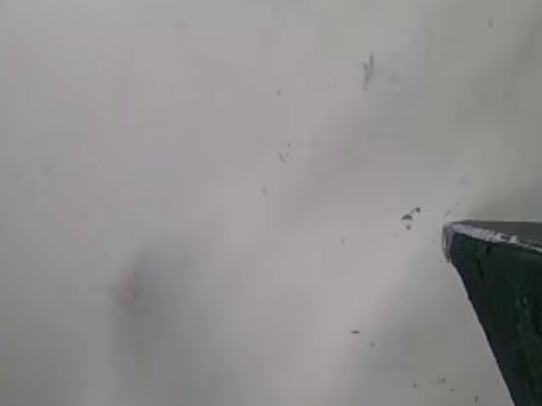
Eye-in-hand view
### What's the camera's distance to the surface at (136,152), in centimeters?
14.9 cm

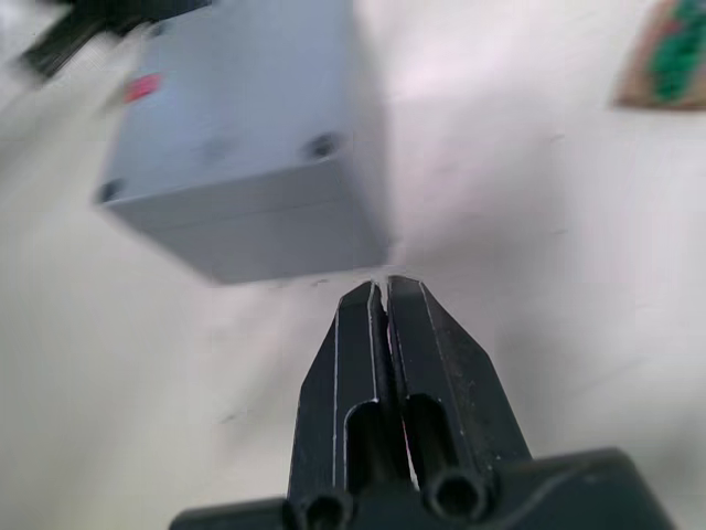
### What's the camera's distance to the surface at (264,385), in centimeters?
12.8 cm

